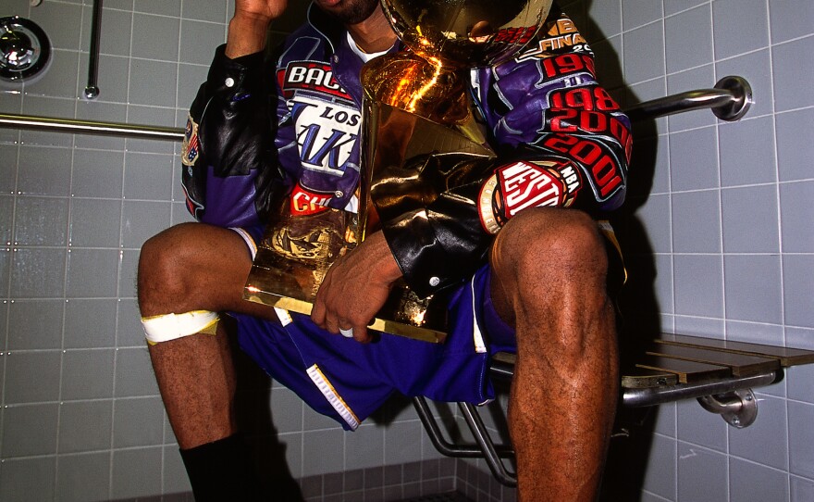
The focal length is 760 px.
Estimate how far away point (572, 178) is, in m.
1.04
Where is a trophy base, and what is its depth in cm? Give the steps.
Location: (308, 282)
Edges: (249, 274), (445, 324)
Size in pixels = √((445 - 249)² + (324 - 274)²) = 202 px
Real size ≈ 29.9 cm
Depth = focal length · real size / size in pixels = 760 · 29.9 / 202 = 112.5 cm
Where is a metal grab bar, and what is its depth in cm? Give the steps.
Location: (714, 99)
Edges: (625, 112), (751, 94)
Size in pixels = √((751 - 625)² + (112 - 94)²) = 127 px
Real size ≈ 23.3 cm
Depth = focal length · real size / size in pixels = 760 · 23.3 / 127 = 139.4 cm
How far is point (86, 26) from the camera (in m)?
1.80
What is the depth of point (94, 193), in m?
1.80
